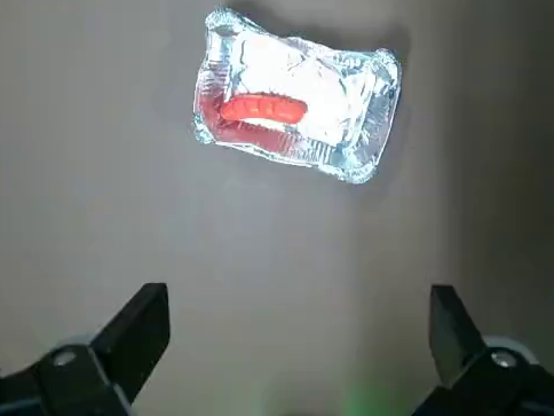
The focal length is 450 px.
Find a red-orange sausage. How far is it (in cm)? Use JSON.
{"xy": [261, 108], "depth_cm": 53.1}
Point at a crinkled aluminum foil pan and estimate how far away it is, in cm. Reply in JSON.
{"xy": [335, 135], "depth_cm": 53.7}
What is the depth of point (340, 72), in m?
0.505
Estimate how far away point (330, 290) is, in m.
0.611
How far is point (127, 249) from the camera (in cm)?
60.6
